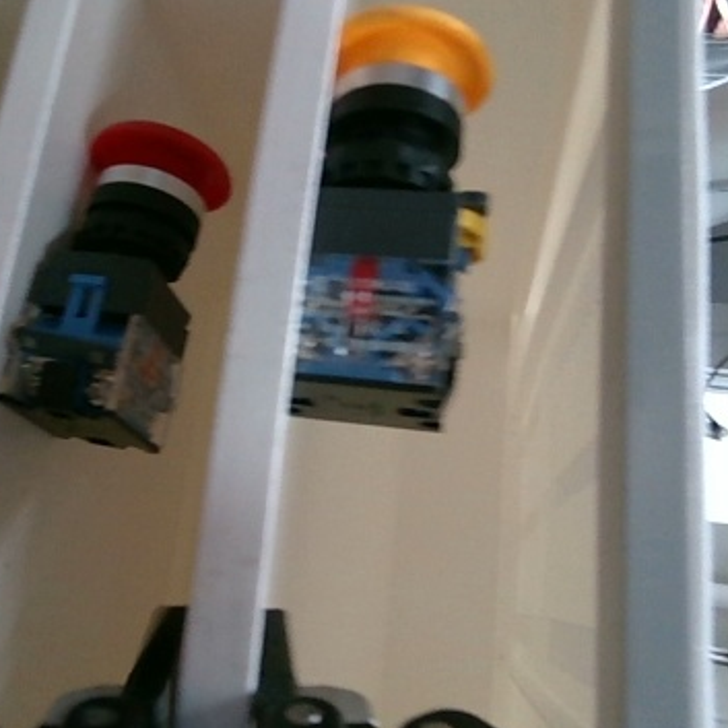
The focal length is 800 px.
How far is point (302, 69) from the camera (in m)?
0.157
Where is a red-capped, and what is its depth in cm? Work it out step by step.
Location: (139, 141)
Endpoints: (97, 136), (229, 181)
Size in the image = √((229 − 97)² + (181 − 136)²) = 139 px
Real size ≈ 3.4 cm
Depth = focal length × real size / size in the image = 800 × 3.4 / 139 = 19.6 cm
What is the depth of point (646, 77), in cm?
14.5
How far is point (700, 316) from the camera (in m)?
0.129
